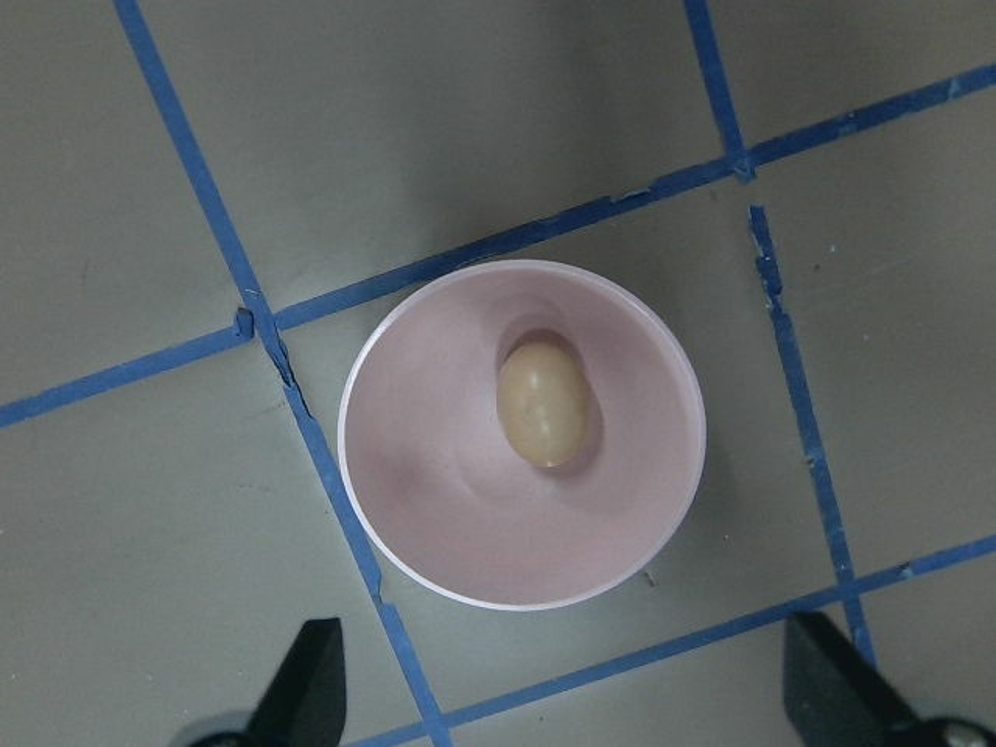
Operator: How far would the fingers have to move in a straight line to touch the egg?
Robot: 16.8 cm
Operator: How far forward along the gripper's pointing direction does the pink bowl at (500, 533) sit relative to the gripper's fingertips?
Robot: 17.9 cm
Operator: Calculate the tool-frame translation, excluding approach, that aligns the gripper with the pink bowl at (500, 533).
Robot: left 1.4 cm, down 3.6 cm
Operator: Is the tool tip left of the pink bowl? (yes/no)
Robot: no
